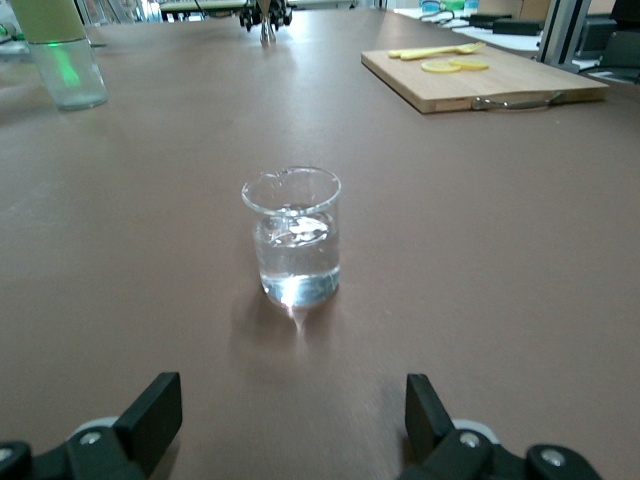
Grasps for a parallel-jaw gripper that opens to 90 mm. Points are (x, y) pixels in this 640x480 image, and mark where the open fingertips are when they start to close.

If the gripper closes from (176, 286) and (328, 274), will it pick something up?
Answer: No

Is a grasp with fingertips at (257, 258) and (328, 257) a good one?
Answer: No

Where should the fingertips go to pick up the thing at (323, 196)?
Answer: [[230, 243], [363, 233]]

